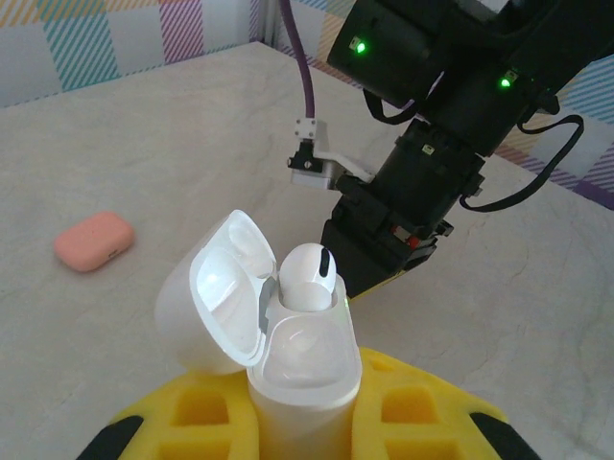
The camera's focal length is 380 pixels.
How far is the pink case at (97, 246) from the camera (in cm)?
33.4
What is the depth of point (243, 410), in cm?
6.3
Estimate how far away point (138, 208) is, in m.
0.375
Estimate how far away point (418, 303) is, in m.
0.348
